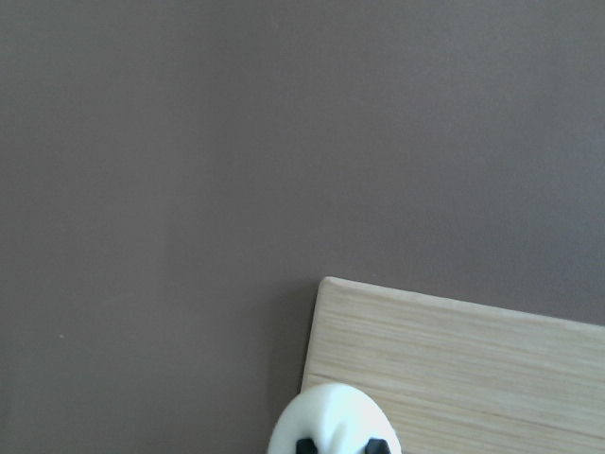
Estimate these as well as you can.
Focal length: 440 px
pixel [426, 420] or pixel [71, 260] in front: pixel [426, 420]
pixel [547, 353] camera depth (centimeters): 17.9
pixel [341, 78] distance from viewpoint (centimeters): 21.7
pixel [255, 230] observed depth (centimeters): 21.6
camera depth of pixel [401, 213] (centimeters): 20.7
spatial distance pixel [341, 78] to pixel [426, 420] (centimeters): 16.1
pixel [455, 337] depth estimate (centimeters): 18.4
